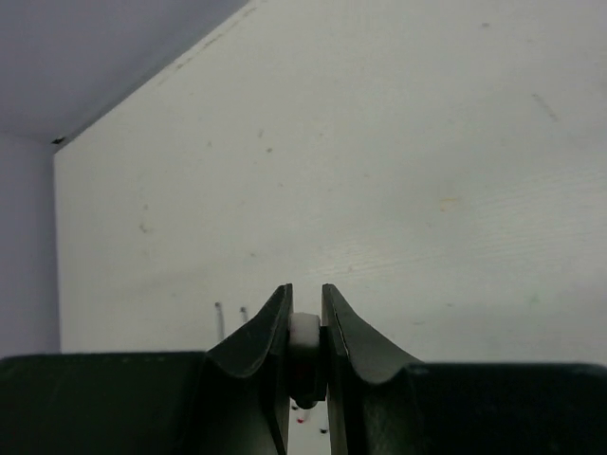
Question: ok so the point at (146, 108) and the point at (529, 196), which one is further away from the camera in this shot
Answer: point at (146, 108)

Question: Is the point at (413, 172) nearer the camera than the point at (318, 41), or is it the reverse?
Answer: point at (413, 172)

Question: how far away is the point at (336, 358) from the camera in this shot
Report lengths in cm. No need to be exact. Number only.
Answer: 8

